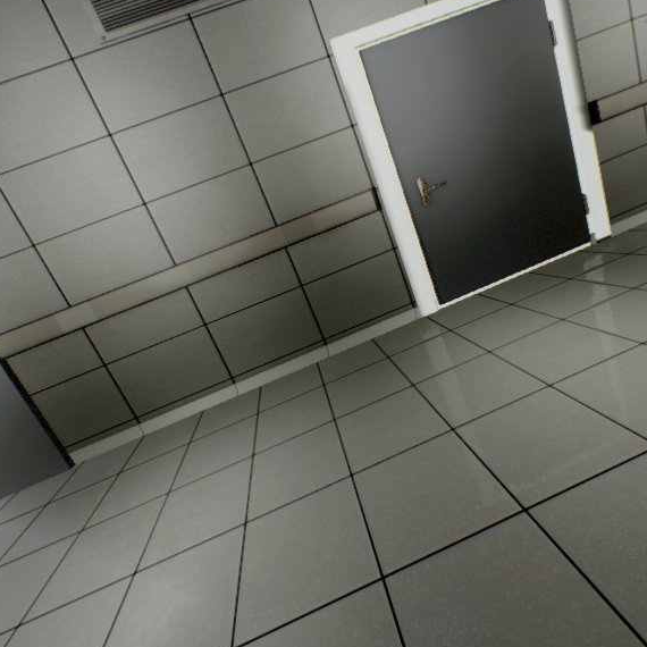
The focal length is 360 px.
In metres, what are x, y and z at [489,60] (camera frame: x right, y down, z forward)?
(1.28, -2.02, 2.66)

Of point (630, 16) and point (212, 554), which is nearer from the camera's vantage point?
point (212, 554)

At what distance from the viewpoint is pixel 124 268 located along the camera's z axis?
274cm

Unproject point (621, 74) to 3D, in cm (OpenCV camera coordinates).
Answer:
(246, -205, 281)

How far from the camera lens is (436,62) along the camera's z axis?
8.60 ft

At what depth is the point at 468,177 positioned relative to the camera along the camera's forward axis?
285 centimetres

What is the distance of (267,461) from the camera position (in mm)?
2001

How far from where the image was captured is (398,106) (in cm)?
267

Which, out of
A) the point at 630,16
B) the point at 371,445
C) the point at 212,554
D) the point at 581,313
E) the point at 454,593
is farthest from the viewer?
the point at 630,16

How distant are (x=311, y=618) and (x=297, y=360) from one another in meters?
2.01

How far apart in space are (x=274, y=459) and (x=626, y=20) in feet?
13.8

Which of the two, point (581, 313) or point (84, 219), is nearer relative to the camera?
point (581, 313)

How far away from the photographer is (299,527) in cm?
148

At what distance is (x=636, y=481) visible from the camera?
3.61ft

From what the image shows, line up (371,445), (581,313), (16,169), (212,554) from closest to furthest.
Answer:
(212,554) → (371,445) → (581,313) → (16,169)

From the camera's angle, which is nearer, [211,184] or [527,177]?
[211,184]

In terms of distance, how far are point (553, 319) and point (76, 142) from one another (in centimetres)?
335

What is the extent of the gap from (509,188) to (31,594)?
389 centimetres

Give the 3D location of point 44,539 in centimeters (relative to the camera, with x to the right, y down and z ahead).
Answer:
(-156, 121, 216)

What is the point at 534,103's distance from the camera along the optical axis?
9.10ft

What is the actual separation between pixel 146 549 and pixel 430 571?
1310mm

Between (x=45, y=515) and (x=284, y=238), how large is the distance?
7.82 ft

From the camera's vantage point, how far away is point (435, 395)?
1946 millimetres
